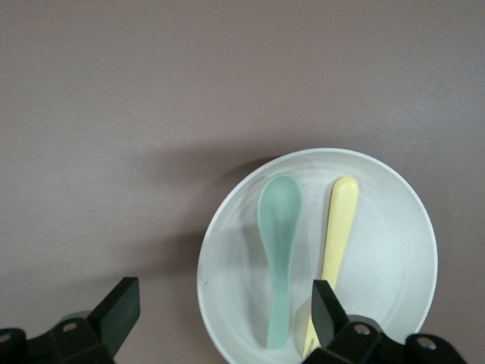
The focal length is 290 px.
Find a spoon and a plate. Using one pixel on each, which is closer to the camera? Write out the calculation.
Spoon: pixel (280, 197), depth: about 23.1 cm
Plate: pixel (389, 263), depth: about 26.6 cm
Depths: 23.1 < 26.6
Closer to the camera: spoon
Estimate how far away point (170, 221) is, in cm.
24.0
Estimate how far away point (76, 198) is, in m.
0.23
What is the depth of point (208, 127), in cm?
24.1
